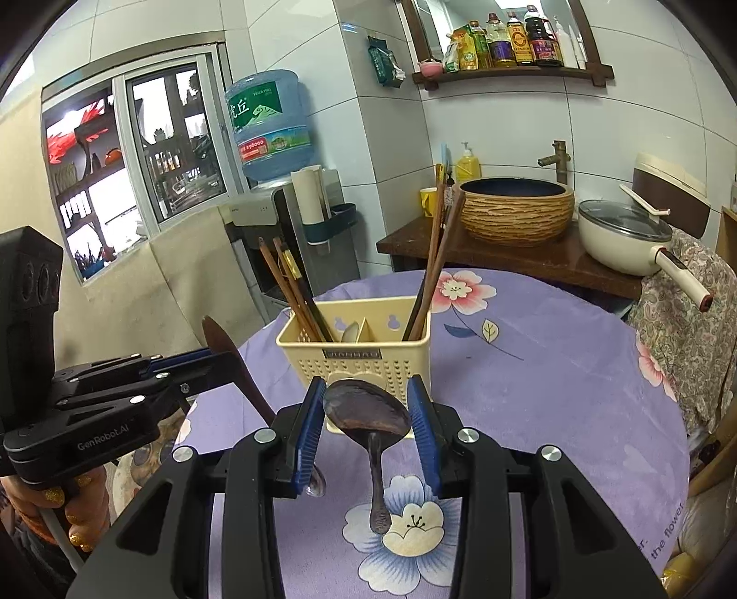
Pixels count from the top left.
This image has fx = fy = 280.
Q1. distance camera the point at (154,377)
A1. around 4.2 inches

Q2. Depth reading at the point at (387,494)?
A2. around 10.0 inches

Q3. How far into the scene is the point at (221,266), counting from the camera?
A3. around 38.8 inches

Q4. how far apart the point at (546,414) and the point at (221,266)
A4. around 43.1 inches

